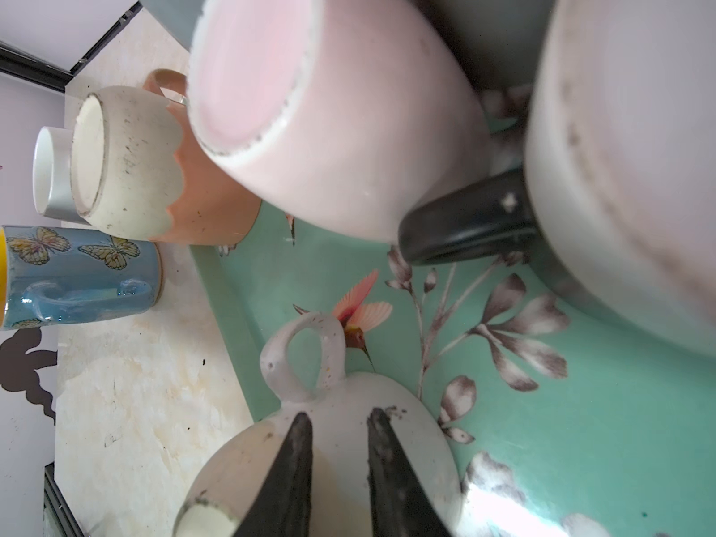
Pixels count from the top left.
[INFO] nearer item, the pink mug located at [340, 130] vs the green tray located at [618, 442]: The pink mug.
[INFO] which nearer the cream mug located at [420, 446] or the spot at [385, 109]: The spot at [385, 109].
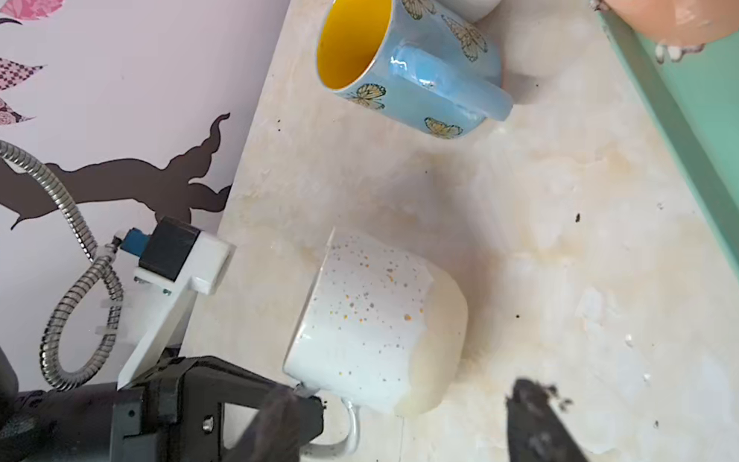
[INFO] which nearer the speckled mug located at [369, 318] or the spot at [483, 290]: The speckled mug located at [369, 318].
